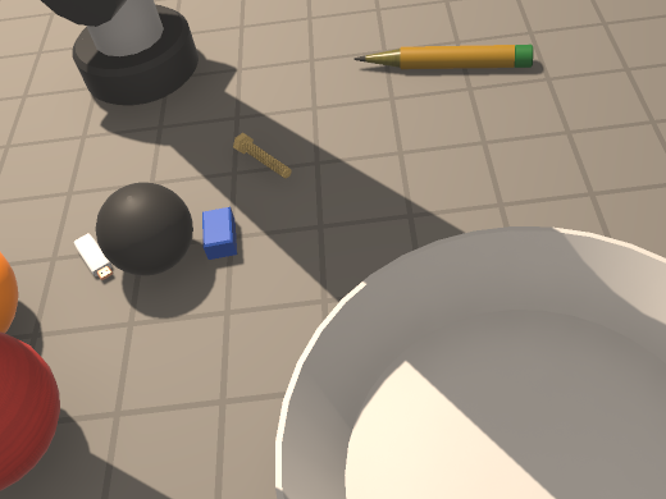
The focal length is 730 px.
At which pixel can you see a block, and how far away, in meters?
[219,233], 0.458 meters

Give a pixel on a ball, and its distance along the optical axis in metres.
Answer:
(144, 229), 0.423 metres

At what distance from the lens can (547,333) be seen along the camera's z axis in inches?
15.65

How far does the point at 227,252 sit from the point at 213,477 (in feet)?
0.466

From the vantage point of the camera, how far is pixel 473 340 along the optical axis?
401 millimetres

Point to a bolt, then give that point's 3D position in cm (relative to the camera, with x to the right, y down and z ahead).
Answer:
[260, 155], at (-5.0, -6.5, 50.6)

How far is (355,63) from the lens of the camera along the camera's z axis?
0.572 m

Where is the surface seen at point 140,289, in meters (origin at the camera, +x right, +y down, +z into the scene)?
(-0.119, 0.025, 0.458)

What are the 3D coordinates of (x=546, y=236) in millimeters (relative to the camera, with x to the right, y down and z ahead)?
(115, -7, 390)

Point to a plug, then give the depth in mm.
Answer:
(94,256), 472 mm

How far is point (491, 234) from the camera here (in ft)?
1.292

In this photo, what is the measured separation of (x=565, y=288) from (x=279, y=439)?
176 mm

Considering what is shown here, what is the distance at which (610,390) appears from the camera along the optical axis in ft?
1.221

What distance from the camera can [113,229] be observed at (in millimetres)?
424

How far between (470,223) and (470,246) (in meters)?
0.064

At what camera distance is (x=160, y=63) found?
21.63 inches

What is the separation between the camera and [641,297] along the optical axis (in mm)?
379
